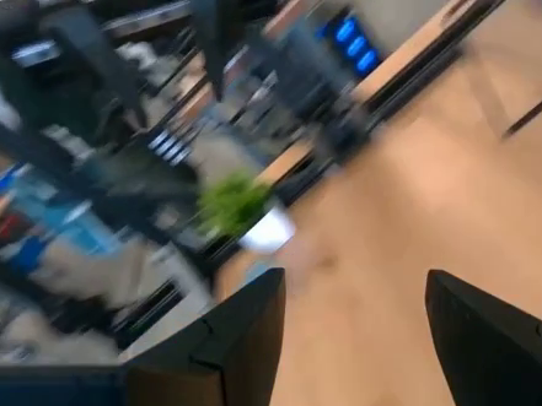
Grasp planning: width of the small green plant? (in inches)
About 3.7 in.
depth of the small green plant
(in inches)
It's about 23.9 in away.
